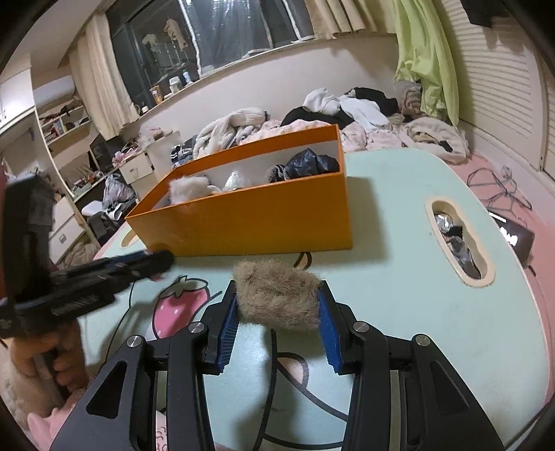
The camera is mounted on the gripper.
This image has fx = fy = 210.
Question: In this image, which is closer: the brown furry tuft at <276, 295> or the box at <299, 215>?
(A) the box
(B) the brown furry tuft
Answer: B

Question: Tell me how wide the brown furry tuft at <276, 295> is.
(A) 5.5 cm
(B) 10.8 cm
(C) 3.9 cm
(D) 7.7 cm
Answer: C

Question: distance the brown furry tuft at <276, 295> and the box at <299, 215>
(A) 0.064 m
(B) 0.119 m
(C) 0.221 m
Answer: A

